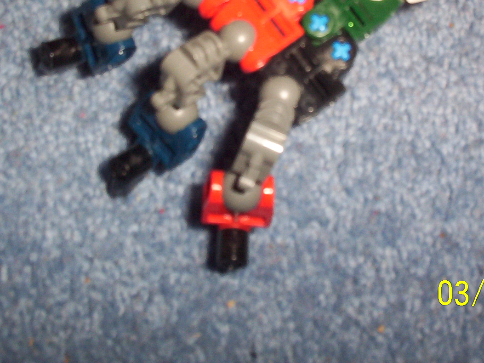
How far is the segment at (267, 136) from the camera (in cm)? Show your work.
Edges: (290, 76), (234, 212)
True size ≈ 3.2 cm
Size in the image = √((290 - 234)² + (212 - 76)²) = 147 px
Focal length ≈ 850 px
Distance from the camera = focal length · true size / size in the image = 850 · 3.2 / 147 = 18.5 cm
